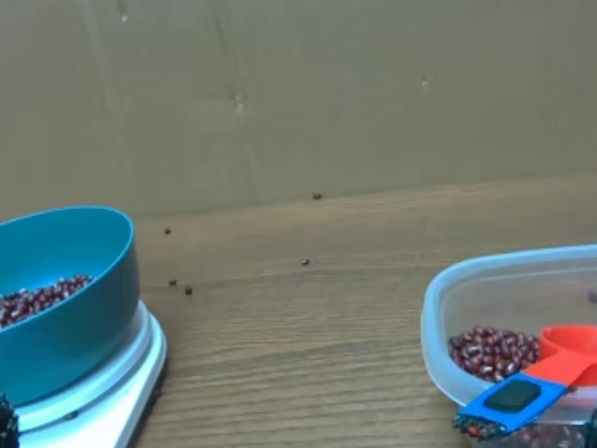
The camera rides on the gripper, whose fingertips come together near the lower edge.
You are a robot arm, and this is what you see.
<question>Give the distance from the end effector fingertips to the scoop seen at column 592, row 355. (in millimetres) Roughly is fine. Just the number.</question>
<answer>214</answer>
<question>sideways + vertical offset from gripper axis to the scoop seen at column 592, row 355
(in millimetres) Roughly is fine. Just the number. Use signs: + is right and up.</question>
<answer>(130, -94)</answer>
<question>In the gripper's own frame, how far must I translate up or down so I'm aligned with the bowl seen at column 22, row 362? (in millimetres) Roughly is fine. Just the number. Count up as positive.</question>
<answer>-134</answer>
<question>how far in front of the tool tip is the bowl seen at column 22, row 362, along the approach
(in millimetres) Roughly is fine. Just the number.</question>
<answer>184</answer>
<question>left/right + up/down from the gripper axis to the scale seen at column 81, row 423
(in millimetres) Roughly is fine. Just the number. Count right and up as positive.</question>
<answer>(-133, -184)</answer>
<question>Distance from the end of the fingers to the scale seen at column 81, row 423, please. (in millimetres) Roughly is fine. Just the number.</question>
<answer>296</answer>
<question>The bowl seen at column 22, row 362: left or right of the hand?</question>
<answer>left</answer>
